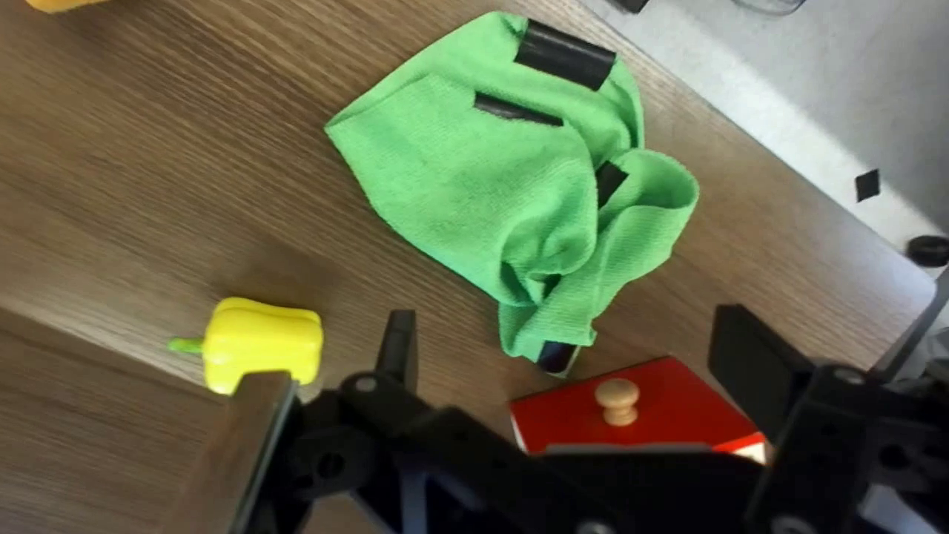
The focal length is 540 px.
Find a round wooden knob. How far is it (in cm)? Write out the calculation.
Pixel: (617, 391)
Edge pixels: (614, 425), (618, 379)
Size in pixels = √((618 - 614)² + (425 - 379)²) = 46 px
Physical size ≈ 2.6 cm
Distance = focal length × physical size / size in pixels = 540 × 2.6 / 46 = 30.5 cm
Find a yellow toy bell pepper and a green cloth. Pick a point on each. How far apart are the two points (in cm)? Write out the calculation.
Yellow toy bell pepper: pixel (262, 336), depth ≈ 28.3 cm
Green cloth: pixel (476, 179), depth ≈ 28.8 cm
Offset in the image plane ≈ 13.9 cm
Depth offset = 28.8 - 28.3 = 0.5 cm
Total distance = √(offset in the image plane² + depth offset²) = √(13.9² + 0.5²) = 13.9 cm
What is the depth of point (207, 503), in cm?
8.1
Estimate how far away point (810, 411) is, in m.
0.10
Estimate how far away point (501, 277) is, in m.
0.30
